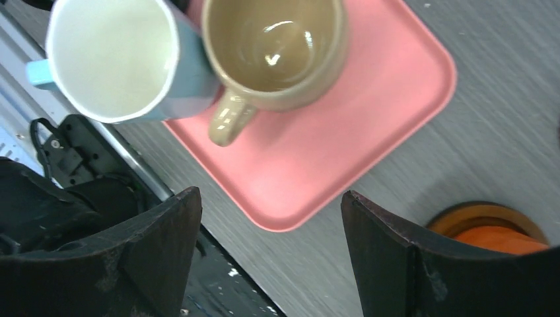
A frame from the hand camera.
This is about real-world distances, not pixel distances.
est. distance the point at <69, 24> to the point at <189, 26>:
0.066 m
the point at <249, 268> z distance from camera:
0.295 m
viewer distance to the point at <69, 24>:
0.161 m
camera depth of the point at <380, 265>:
0.096 m
